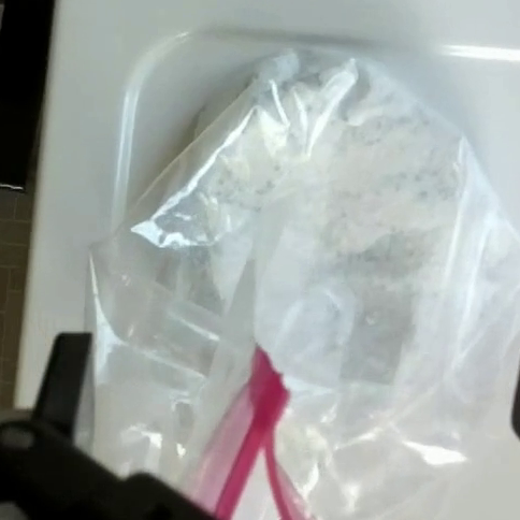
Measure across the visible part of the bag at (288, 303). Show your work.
Real size ≈ 17.1 cm
Edge pixels: (148, 187), (463, 447)
Apparent size = √((463 − 148)² + (447 − 187)²) = 408 px
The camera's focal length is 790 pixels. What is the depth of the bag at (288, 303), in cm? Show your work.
Depth = focal length × real size ÷ apparent size = 790 × 17.1 ÷ 408 = 33.1 cm
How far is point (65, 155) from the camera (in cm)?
33.9
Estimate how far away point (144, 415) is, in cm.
34.2
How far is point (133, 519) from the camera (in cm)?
9.0
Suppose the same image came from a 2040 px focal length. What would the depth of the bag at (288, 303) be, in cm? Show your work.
Depth = focal length × real size ÷ apparent size = 2040 × 17.1 ÷ 408 = 85.5 cm
